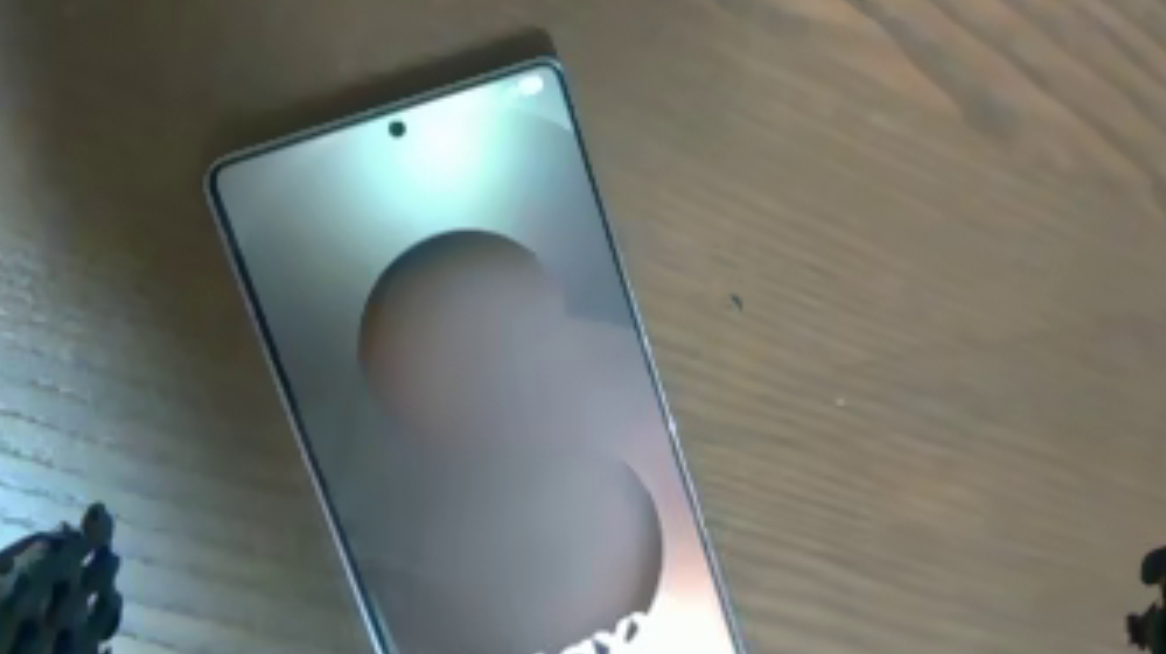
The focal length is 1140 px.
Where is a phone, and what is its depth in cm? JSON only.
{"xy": [411, 222], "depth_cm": 23.3}
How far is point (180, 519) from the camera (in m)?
0.22
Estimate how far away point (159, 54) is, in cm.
22.0
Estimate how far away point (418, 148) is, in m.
0.23
